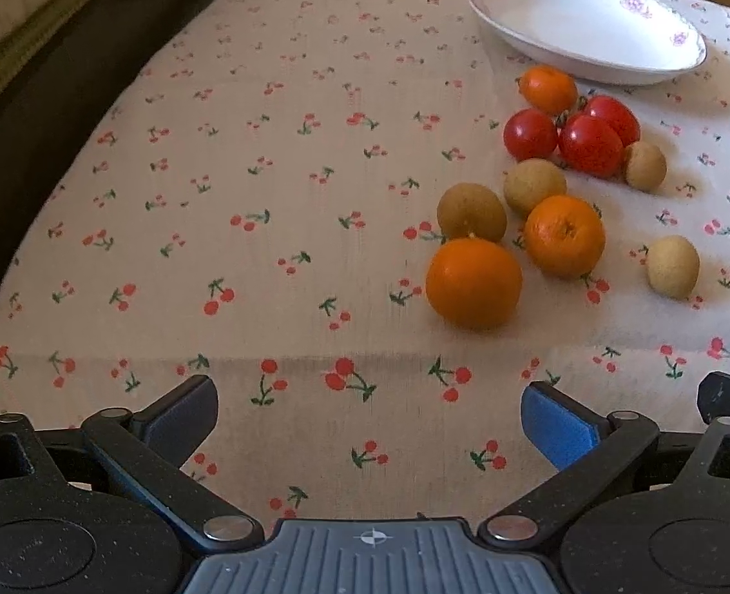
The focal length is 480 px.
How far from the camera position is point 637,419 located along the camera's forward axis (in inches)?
3.61

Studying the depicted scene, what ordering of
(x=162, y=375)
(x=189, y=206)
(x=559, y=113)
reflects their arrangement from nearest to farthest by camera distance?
(x=162, y=375) → (x=189, y=206) → (x=559, y=113)

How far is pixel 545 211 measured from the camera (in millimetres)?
181

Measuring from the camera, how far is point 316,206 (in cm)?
22.3

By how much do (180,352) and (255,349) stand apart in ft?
0.103

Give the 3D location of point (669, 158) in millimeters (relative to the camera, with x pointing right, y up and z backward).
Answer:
(176, 79, -232)

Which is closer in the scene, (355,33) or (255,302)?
(255,302)

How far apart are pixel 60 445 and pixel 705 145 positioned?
342 mm

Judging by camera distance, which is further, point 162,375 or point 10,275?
point 10,275

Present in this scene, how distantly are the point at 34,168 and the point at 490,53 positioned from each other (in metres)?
0.313

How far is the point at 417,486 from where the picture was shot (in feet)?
0.503

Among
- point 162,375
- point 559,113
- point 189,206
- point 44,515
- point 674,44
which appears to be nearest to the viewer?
point 44,515

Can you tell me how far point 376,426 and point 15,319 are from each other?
178 millimetres

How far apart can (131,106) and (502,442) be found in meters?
0.299

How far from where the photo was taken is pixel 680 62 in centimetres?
25.8

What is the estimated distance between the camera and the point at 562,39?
0.300 meters

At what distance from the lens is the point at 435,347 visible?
18.1 cm

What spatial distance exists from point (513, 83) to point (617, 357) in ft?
0.628

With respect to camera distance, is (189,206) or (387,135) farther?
(387,135)

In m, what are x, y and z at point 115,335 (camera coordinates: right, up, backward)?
(-0.107, -0.017, -0.187)

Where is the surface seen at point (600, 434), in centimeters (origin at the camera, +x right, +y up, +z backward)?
(5.2, -3.1, -9.5)

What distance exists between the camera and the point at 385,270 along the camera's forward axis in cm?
20.2

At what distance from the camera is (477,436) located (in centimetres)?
16.1
